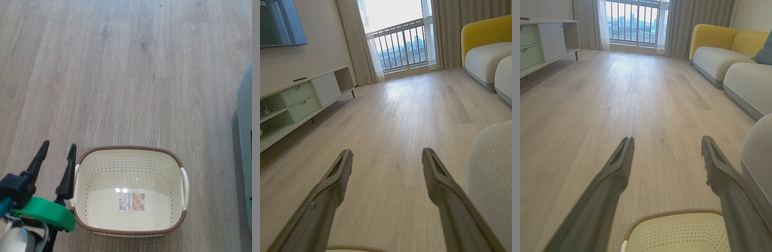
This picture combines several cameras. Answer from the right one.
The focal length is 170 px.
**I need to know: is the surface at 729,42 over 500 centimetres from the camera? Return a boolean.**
false

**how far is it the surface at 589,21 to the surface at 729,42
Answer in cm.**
~246.5 centimetres

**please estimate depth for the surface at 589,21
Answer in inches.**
Somewhere near 124.7 inches.

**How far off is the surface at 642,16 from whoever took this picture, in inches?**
Roughly 131.8 inches from the viewpoint.

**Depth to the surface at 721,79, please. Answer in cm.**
Depth: 181.2 centimetres.

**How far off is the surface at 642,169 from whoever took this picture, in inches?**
Depth: 31.3 inches.

